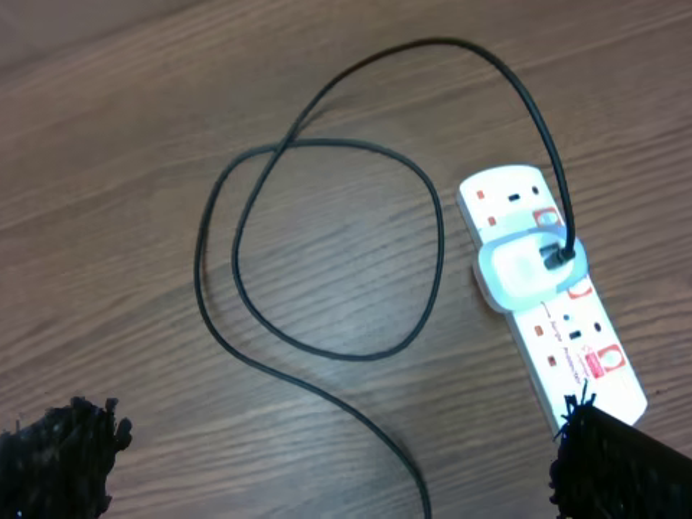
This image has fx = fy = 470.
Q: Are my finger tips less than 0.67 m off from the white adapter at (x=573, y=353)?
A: yes
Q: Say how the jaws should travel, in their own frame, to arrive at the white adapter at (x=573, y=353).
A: 0.161 m right, 0.125 m down, 0.197 m forward
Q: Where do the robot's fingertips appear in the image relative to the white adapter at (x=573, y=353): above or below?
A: below
